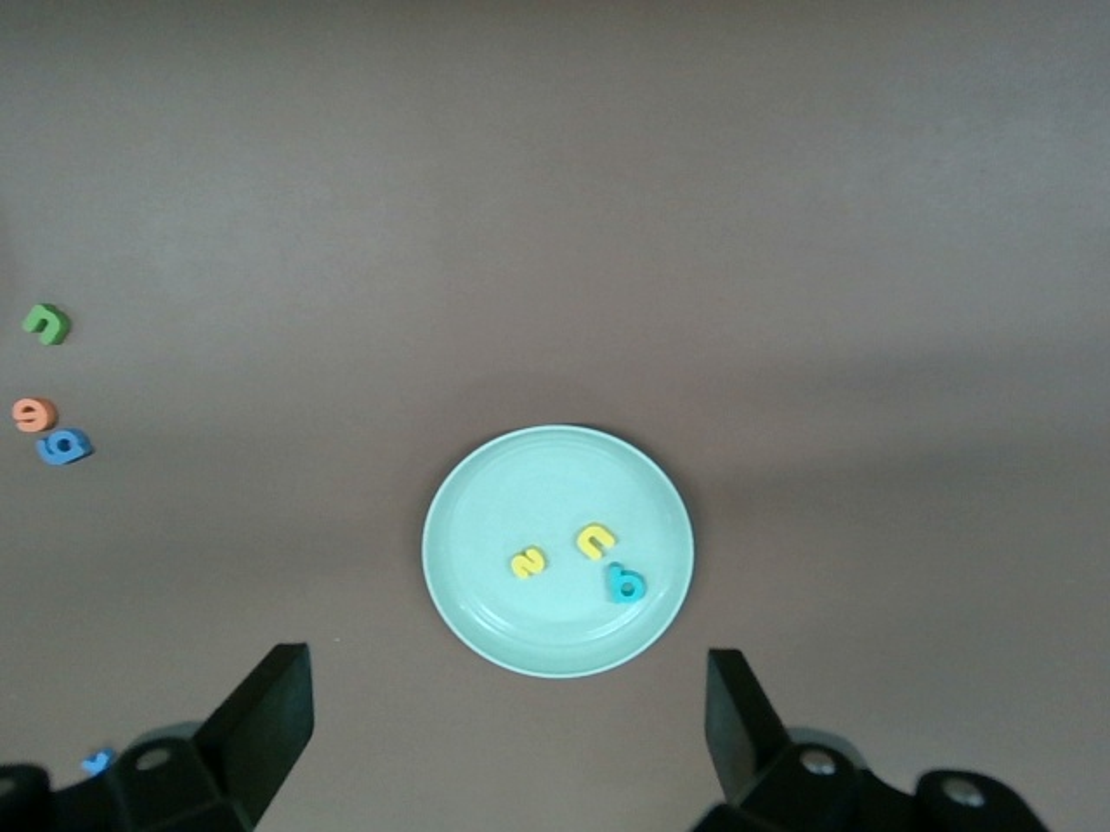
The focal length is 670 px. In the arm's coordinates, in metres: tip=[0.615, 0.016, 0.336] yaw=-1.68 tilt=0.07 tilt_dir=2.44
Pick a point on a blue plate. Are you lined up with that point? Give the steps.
Blue plate: at (545, 602)
Going straight down, the gripper lands at: (557, 426)
Error right in the image ≈ -0.012 m
Error up in the image ≈ -0.143 m
Image right, in the arm's axes = (cos(yaw), sin(yaw)) = (cos(-1.68), sin(-1.68)) = (-0.109, -0.994)
Image up, in the arm's axes = (-sin(yaw), cos(yaw)) = (0.994, -0.109)
Move = error right × image right + error up × image up = -0.012 × (-0.109, -0.994) + (-0.143) × (0.994, -0.109) = (-0.141, 0.028) m
New position = tip + move = (0.615, 0.016) + (-0.141, 0.028) = (0.474, 0.044) m
Length of the move = √((-0.141)² + 0.028²) = 0.144 m
Lined up (within 0.02 m)? 0.144 ≥ 0.02, so no
